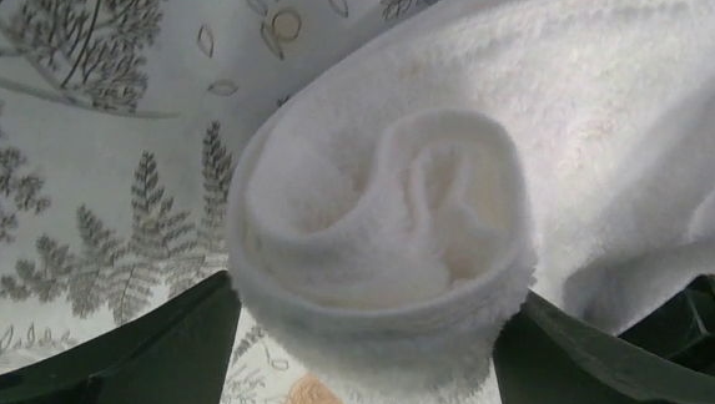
The distance separating the surface at <206, 64> and the surface at <79, 274> is roughly 3 inches.
The distance separating the surface at <20, 186> and the surface at <619, 246> is roughly 8 inches.
The distance separating the surface at <240, 56> and the surface at <80, 269> is roughly 3 inches.
When the surface at <80, 269> and the surface at <619, 246> are compared by camera distance, the farther is the surface at <619, 246>.
The surface at <20, 186> lies at roughly 5 inches from the camera.
Between the surface at <240, 56> and the surface at <589, 394>, the one that comes first in depth is the surface at <589, 394>.
From the viewpoint of this photo, the surface at <79, 274> is 6 inches away.
